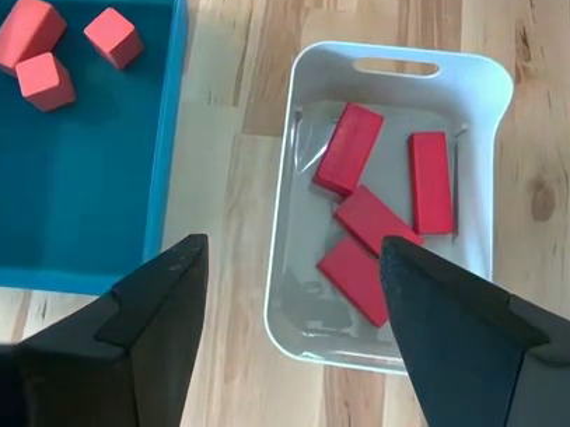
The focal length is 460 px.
<question>Is my end effector aligned on the red bar block at (x=364, y=216) inside 5 cm? Reply YES or NO.</question>
<answer>NO</answer>
<question>How far in front of the end effector tip, along its axis, is the blue rectangular bin at (x=20, y=196)?</question>
<answer>The blue rectangular bin at (x=20, y=196): 23.1 cm.</answer>
<question>How far in the gripper's pointing direction does the red bar block at (x=364, y=216) lie beyond the fingertips?</question>
<answer>Approx. 20.1 cm.</answer>
<question>Would the gripper have to move left or right to meet the blue rectangular bin at (x=20, y=196)?</question>
<answer>From what I can see, left.</answer>
